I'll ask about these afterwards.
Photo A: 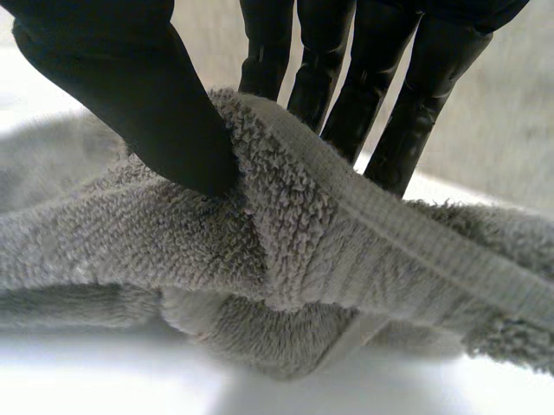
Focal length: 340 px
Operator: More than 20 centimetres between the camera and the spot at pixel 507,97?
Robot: Yes.
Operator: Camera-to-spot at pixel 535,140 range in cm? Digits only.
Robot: 47.2
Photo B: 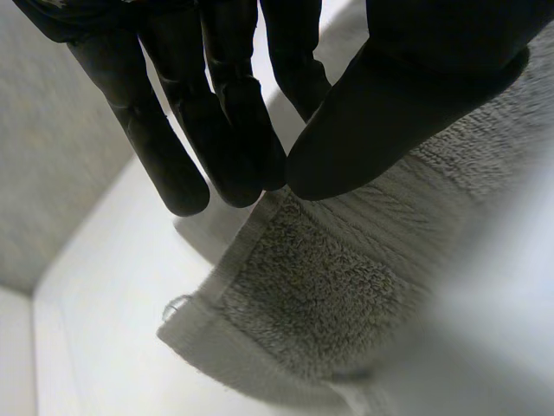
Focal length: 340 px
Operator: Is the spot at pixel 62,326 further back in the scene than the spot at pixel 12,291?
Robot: No.
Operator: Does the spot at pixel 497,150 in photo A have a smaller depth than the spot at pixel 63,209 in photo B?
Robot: Yes.
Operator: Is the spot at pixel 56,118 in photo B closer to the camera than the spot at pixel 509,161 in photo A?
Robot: No.
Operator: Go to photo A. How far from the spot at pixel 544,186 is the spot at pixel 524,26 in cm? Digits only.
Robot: 22.2
